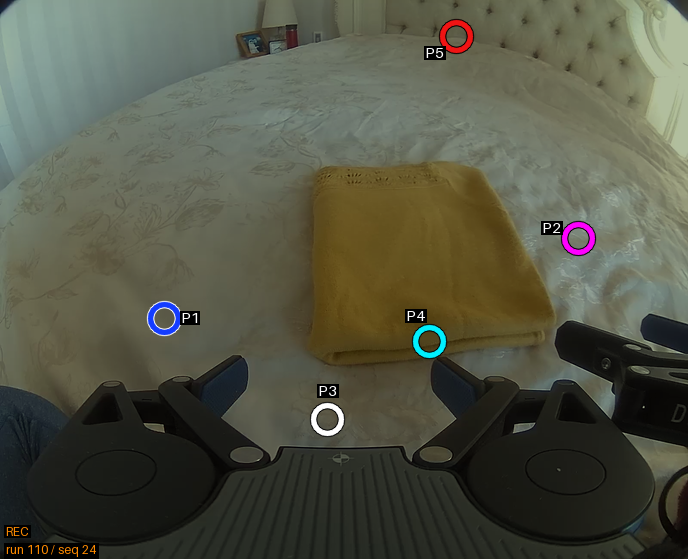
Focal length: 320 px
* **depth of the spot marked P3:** 18.7cm
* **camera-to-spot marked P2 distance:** 31.1cm
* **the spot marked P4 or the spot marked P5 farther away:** The spot marked P5
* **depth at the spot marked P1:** 22.8cm
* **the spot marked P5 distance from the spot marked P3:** 152.8cm
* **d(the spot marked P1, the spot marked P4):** 20.6cm
